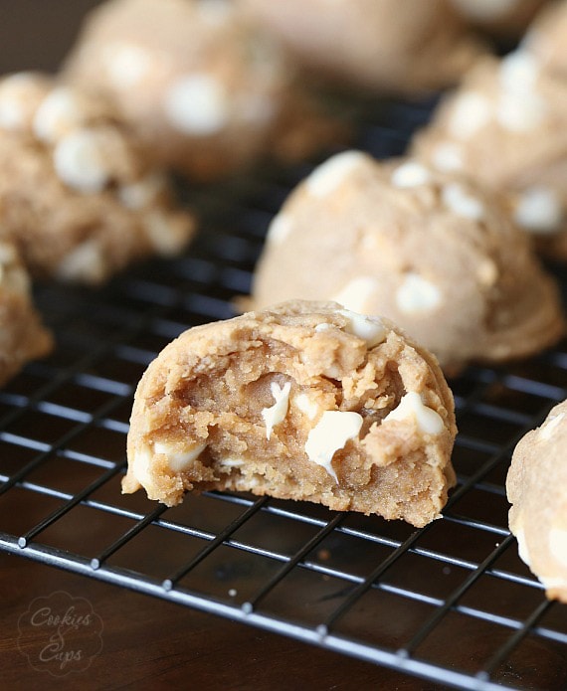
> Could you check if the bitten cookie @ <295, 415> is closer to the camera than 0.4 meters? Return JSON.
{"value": true}
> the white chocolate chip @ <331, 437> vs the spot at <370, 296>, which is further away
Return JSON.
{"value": "spot at <370, 296>"}
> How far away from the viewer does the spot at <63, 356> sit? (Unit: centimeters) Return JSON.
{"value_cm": 34.9}
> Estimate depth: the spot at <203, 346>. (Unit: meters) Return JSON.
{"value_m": 0.273}
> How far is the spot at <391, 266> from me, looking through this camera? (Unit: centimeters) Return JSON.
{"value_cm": 31.9}
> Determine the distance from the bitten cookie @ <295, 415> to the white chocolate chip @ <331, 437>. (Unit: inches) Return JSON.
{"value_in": 0.3}
